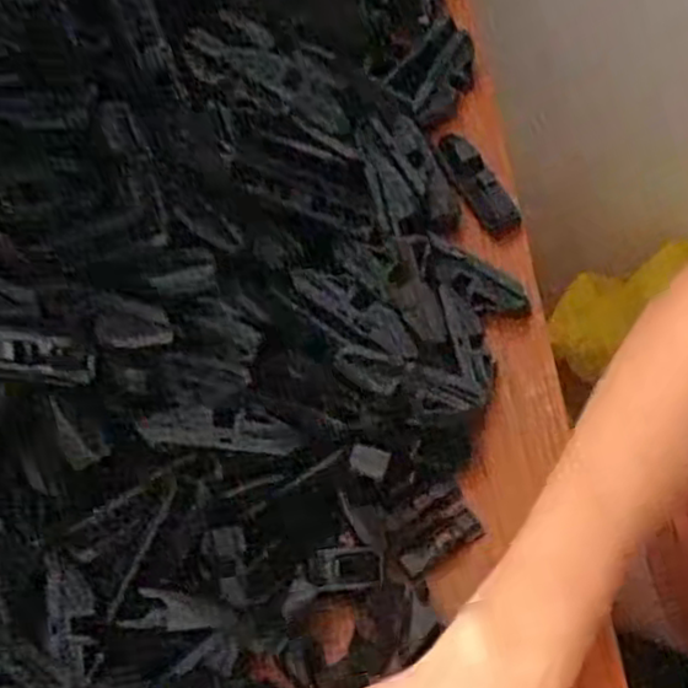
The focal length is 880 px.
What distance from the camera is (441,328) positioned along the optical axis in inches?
17.52

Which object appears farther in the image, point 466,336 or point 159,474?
point 466,336

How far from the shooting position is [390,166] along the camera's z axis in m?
0.488

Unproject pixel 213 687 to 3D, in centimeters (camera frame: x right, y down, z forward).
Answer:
(-5.5, 14.3, 36.4)

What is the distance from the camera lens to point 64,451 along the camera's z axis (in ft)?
1.306

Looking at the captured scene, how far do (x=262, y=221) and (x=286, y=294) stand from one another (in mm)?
37

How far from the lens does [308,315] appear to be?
17.18 inches

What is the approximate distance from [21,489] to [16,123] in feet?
0.524

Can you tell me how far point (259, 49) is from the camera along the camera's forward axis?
499 mm

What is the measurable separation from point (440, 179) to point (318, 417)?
164mm

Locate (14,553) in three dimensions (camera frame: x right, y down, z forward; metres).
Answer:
(-0.135, 0.088, 0.385)

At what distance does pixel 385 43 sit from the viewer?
1.818 feet

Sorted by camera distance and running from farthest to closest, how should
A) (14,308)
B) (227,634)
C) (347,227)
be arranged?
(347,227), (14,308), (227,634)

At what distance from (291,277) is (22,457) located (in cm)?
14.4

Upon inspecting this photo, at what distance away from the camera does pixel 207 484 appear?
1.305 ft

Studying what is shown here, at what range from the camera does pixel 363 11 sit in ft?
1.792

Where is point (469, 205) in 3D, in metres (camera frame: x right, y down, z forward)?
(0.069, -0.074, 0.492)

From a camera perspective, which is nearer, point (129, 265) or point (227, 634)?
point (227, 634)

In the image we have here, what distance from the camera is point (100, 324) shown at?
0.409 meters

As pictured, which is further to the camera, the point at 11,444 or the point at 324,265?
the point at 324,265

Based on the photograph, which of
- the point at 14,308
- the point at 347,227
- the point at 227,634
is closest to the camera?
the point at 227,634

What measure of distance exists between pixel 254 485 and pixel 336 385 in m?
0.058

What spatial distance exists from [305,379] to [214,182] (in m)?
0.109
